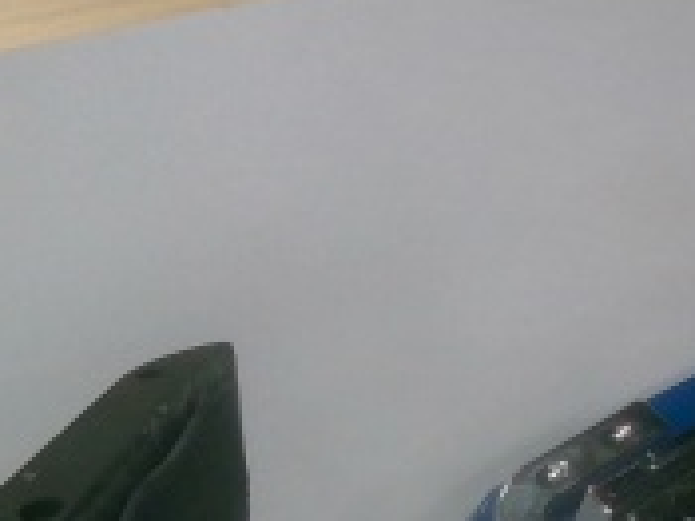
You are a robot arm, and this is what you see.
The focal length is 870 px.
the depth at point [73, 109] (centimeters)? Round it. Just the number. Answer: 26
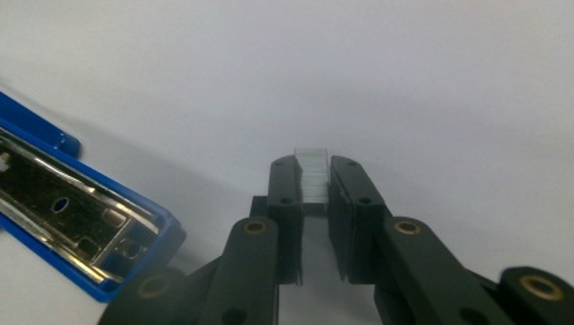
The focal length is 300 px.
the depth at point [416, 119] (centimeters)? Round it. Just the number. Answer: 13
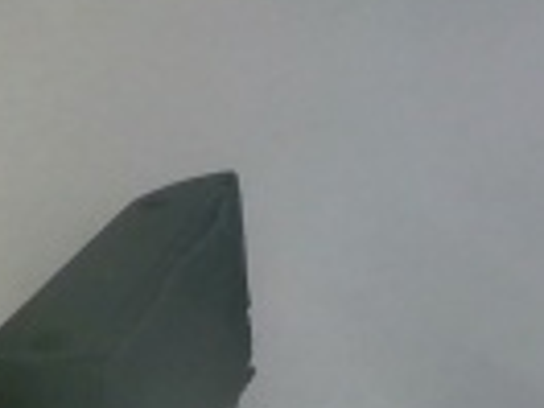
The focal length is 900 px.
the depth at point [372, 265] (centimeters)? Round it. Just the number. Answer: 16
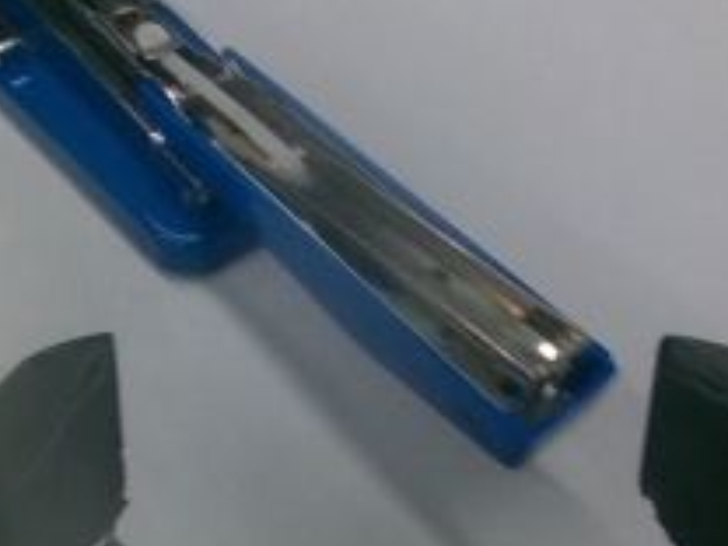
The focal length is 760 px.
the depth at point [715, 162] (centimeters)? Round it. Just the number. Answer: 22
